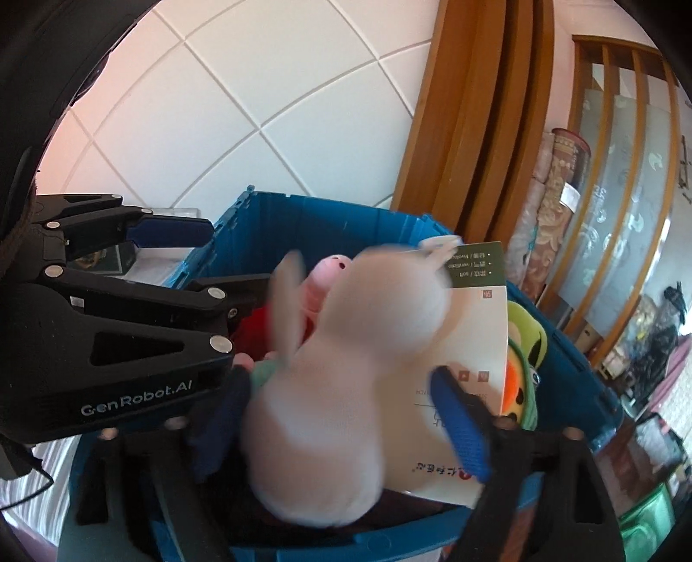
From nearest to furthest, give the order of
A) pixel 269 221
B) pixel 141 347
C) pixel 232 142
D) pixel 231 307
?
pixel 141 347 < pixel 231 307 < pixel 269 221 < pixel 232 142

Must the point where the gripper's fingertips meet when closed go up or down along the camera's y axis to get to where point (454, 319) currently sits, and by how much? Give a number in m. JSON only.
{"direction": "up", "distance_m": 0.025}

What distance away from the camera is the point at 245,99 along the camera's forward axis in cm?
54.4

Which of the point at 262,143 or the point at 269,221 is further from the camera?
the point at 262,143

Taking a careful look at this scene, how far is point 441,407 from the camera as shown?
3.57 inches

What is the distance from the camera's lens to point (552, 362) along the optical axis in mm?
216

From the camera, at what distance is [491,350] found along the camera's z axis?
104 millimetres

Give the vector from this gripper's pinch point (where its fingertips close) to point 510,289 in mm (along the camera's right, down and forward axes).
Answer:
(223, -43, 174)

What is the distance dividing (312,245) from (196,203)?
1.366ft

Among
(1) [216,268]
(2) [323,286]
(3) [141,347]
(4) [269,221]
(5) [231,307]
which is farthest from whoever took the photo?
(4) [269,221]

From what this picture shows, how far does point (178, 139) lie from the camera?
21.71 inches

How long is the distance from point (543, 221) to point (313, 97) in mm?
926

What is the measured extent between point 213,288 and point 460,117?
0.788 meters

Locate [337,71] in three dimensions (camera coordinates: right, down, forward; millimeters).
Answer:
(-10, -617, 549)

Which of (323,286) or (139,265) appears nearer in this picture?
(323,286)

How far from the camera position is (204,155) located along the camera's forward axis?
1.973 feet

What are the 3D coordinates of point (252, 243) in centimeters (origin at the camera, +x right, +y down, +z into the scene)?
(-16.3, -9.4, 46.6)

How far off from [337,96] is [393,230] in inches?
16.97

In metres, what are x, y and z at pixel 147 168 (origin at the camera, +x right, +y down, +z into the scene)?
(-0.568, -0.369, 0.564)

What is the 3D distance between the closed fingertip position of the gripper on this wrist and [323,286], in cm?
15.5

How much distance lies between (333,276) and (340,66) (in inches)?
26.37

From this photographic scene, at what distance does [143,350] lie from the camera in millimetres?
54

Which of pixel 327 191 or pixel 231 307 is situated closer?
pixel 231 307

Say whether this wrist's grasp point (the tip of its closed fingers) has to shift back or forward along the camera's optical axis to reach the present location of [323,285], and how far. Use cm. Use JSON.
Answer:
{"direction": "forward", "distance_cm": 14.7}

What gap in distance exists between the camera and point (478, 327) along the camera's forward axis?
0.111 metres

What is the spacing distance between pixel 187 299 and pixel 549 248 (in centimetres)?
115.8

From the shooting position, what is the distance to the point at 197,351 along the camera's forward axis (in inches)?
2.47
